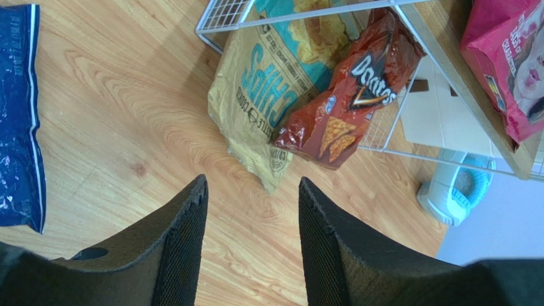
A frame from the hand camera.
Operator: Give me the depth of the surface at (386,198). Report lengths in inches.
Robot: ~28.1 in
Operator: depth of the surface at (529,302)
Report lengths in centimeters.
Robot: ~3.3 cm
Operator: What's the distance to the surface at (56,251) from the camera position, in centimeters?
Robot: ~34.3 cm
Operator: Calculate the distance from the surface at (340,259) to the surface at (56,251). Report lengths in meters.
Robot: ~0.352 m
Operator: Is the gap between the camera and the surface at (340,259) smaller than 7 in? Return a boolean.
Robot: True
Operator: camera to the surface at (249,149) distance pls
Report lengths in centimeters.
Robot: ~42.0 cm
